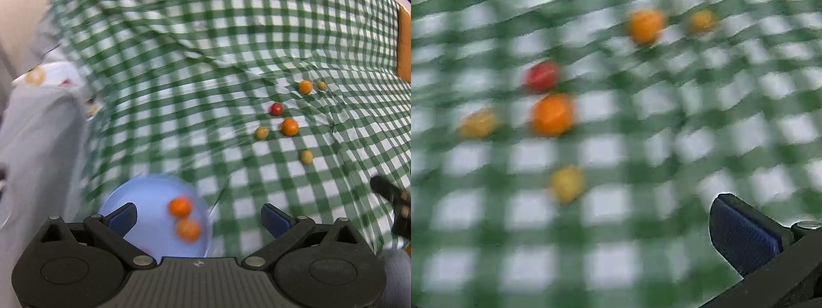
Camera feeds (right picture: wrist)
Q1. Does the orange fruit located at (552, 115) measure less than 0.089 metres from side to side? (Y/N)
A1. Y.

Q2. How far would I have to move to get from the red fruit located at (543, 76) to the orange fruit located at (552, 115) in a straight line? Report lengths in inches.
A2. Roughly 2.4 inches.

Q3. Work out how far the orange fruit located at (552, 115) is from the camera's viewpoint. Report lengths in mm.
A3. Roughly 415 millimetres.

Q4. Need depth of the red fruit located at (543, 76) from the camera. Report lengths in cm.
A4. Roughly 46.4 centimetres.

